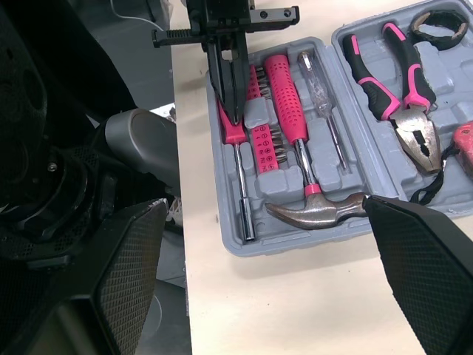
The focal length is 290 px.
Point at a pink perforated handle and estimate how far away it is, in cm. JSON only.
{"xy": [290, 111], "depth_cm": 24.8}
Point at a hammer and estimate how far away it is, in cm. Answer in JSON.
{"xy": [321, 214], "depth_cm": 20.5}
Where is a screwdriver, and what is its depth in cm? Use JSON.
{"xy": [318, 89], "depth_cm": 25.5}
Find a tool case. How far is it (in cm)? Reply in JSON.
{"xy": [381, 169], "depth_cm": 21.2}
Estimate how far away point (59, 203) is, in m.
0.25
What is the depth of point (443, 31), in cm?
25.4
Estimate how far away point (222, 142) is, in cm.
25.9
